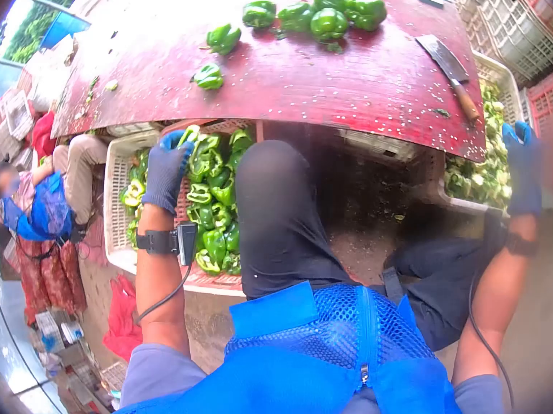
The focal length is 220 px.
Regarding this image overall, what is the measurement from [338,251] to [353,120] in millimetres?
471

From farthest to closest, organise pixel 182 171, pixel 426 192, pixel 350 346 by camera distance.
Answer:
pixel 426 192
pixel 182 171
pixel 350 346

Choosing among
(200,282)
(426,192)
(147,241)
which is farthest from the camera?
(200,282)

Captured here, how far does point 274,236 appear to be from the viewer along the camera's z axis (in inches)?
12.84

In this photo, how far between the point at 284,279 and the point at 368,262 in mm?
483

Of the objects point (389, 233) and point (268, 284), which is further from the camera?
point (389, 233)

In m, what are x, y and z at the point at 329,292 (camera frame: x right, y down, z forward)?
(0.080, 0.130, 0.314)

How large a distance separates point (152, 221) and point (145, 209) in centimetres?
2.3

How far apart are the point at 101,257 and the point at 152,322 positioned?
51.77 inches

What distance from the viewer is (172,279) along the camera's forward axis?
0.319 m

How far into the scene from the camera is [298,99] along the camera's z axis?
1.405 ft

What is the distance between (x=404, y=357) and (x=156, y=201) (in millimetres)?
383

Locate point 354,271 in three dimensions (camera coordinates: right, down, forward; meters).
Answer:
(0.269, 0.224, 0.715)

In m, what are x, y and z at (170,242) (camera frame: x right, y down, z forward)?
(-0.167, 0.056, 0.318)

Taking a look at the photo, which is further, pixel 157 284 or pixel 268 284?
pixel 268 284

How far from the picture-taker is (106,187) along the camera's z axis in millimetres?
726

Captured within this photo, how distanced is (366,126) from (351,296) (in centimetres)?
31.3

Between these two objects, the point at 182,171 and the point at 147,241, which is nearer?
the point at 147,241

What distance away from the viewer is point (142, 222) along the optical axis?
0.970 feet

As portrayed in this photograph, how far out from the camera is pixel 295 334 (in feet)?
0.978

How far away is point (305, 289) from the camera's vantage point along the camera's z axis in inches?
12.93

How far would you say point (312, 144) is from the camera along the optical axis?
2.211ft

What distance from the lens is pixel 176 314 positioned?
0.307 m
